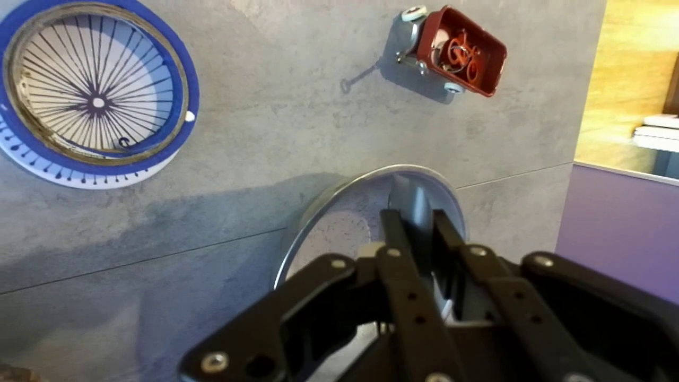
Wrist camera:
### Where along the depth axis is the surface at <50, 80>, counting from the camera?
Somewhere near 213 millimeters.

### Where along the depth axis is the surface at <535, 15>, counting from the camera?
Somewhere near 445 millimeters.

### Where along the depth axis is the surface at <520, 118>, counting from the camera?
Somewhere near 487 millimeters.

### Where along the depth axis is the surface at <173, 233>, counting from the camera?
Somewhere near 285 millimeters.

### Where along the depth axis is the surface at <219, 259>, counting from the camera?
Somewhere near 311 millimeters.

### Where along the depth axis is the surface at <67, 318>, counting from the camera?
Somewhere near 261 millimeters.

